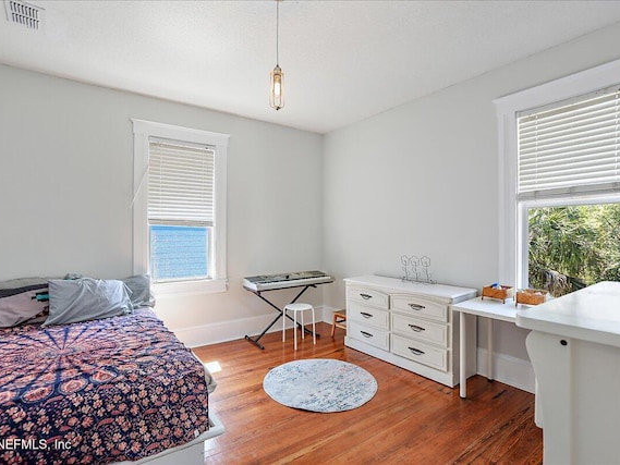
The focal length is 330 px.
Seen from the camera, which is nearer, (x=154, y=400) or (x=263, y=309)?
(x=154, y=400)

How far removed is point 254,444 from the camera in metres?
1.98

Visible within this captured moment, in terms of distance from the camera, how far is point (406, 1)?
6.71 feet

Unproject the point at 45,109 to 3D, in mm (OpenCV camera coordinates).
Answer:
(-2363, -1097, 2865)

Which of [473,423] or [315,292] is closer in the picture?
[473,423]

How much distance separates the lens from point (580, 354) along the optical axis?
0.70 metres

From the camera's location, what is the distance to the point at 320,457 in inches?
73.9

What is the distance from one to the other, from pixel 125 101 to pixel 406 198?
3.07 metres

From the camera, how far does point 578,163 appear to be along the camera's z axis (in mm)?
2488

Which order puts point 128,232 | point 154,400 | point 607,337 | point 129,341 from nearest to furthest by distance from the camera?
point 607,337 < point 154,400 < point 129,341 < point 128,232

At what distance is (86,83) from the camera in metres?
3.05

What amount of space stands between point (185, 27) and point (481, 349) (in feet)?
11.3

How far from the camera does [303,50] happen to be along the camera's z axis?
2.53 m

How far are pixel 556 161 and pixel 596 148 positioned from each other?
239 mm

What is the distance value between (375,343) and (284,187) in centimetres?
221

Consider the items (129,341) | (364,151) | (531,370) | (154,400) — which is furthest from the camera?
(364,151)

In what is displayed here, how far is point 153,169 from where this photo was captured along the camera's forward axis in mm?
3409

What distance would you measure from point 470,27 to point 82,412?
125 inches

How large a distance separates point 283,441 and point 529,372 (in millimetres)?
1986

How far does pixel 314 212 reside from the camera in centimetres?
465

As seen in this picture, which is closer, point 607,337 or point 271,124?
point 607,337

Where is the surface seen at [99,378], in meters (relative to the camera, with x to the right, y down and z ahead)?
(-1.02, 0.71, 1.56)

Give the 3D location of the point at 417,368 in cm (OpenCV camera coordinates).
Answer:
(95, 121, 295)
